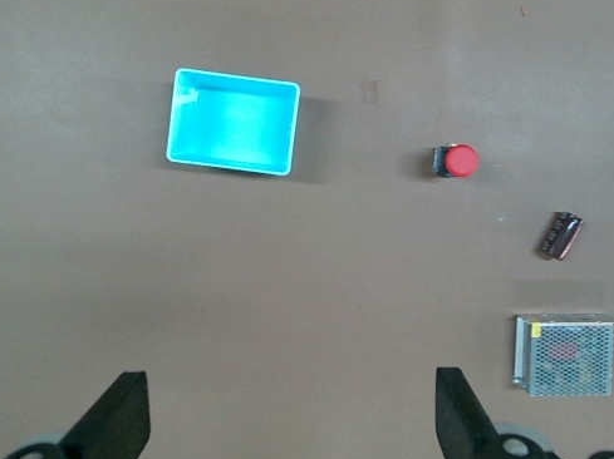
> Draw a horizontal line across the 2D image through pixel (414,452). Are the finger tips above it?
Yes.
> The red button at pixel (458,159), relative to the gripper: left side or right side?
The red button at pixel (458,159)? right.
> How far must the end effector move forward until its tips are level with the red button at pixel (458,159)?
About 16.2 in along the axis.
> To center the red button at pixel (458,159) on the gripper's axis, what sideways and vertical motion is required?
You'd move 6.5 in right and 2.8 in up.
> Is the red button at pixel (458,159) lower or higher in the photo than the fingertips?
In the photo, the red button at pixel (458,159) appears higher than the fingertips.
